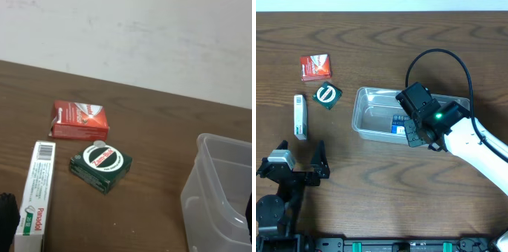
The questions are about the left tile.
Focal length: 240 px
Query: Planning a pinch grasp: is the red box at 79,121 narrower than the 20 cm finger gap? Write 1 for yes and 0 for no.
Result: 1
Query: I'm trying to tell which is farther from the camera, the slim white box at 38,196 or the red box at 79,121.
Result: The red box.
